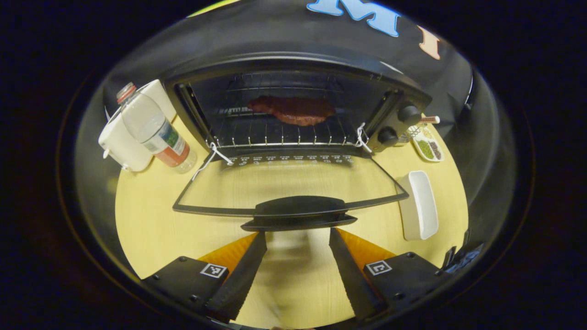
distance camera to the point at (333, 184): 9.3 inches
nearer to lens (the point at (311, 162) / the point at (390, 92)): the point at (390, 92)
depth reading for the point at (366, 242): 4.0 inches
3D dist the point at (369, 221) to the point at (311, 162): 6.1 inches
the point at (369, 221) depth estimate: 8.3 inches
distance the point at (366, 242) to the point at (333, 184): 5.5 inches
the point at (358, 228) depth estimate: 8.0 inches
